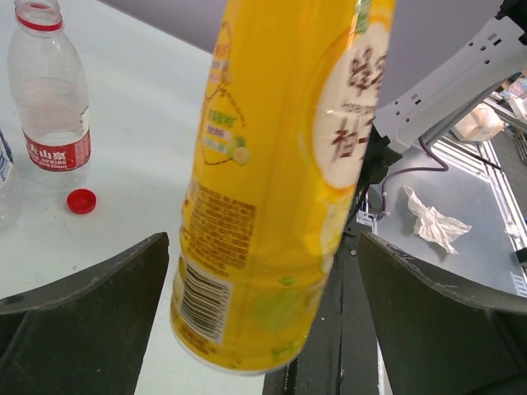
Operator: Should a rope on the red label at pixel column 55, row 158 be pulled leftwards to centre it in the frame?
Robot: no
Operator: From the camera's perspective, if the gripper moves sideways to knock the red cap at pixel column 81, row 201 aside, is the gripper side closest to the red cap at pixel column 81, row 201 its left or right?
Robot: left
Operator: Cutting the print down the middle and keeping only the left piece, would you still have most of the red label at pixel column 55, row 158?
Robot: yes
